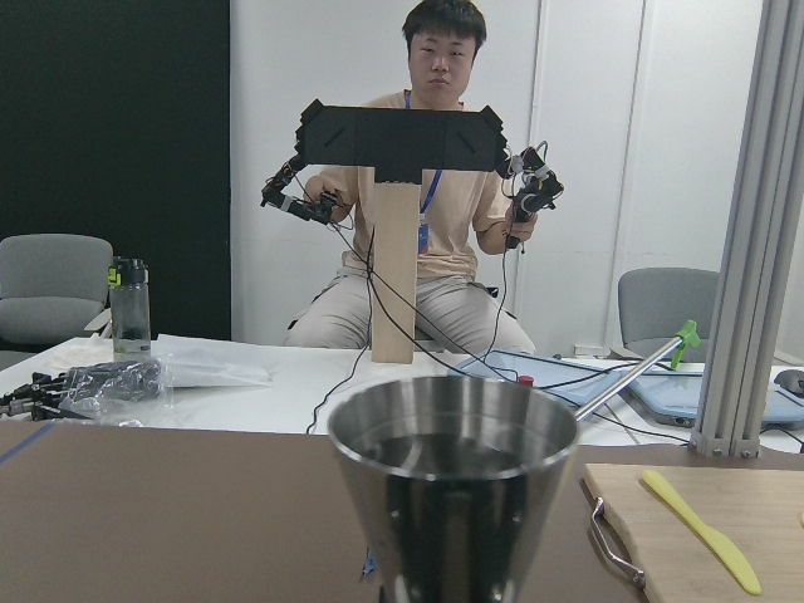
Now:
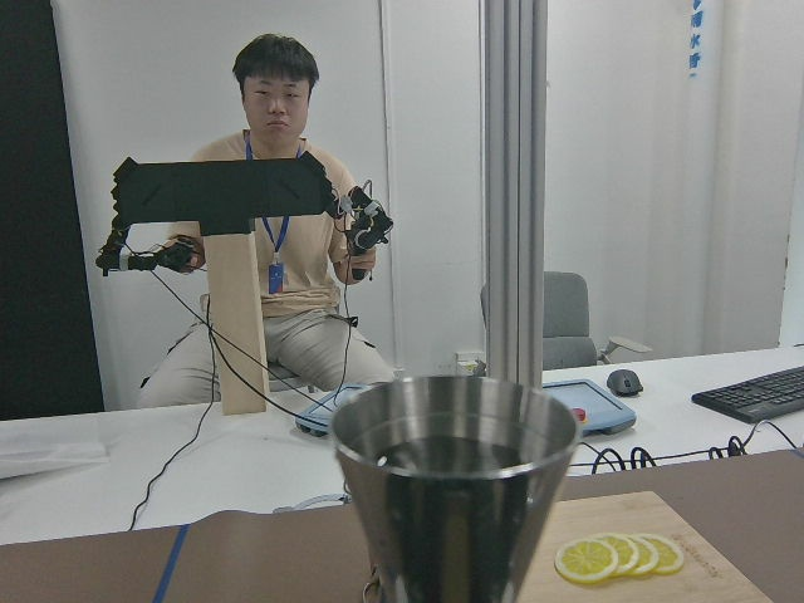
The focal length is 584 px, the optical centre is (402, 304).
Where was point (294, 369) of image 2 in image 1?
[430, 332]
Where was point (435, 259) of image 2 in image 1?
[564, 245]
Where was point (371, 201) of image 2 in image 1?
[543, 164]
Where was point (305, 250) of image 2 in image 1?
[451, 215]
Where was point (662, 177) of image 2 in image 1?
out of view
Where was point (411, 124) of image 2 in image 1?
[558, 104]
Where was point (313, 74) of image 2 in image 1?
[480, 34]
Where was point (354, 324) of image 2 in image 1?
[494, 295]
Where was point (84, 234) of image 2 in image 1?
[232, 186]
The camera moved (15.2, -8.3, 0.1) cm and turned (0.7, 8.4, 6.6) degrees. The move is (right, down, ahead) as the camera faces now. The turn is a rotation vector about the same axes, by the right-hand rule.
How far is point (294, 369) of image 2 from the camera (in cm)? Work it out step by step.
Match in image 1: (430, 332)
Lens distortion: small
Without the rotation = (430, 332) rotated by (-0.7, -8.4, -6.6) degrees = (348, 341)
Parallax in x = 348 - 294 = 54 px
Pixels from centre = 348 - 402 = -54 px
Depth = (focal length * move right - pixels from centre * move ahead) / parallax = (584 * 15.2 - (-54) * 0.1) / 54 = (8876.8 - (-5.4)) / 54 = 8882.2 / 54 = 164.5 cm
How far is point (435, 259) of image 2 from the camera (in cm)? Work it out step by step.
Match in image 1: (564, 245)
Lens distortion: small
Without the rotation = (564, 245) rotated by (-0.7, -8.4, -6.6) degrees = (468, 241)
Parallax in x = 468 - 435 = 33 px
Pixels from centre = 468 - 402 = 66 px
Depth = (focal length * move right - pixels from centre * move ahead) / parallax = (584 * 15.2 - 66 * 0.1) / 33 = (8876.8 - 6.6) / 33 = 8870.2 / 33 = 268.8 cm
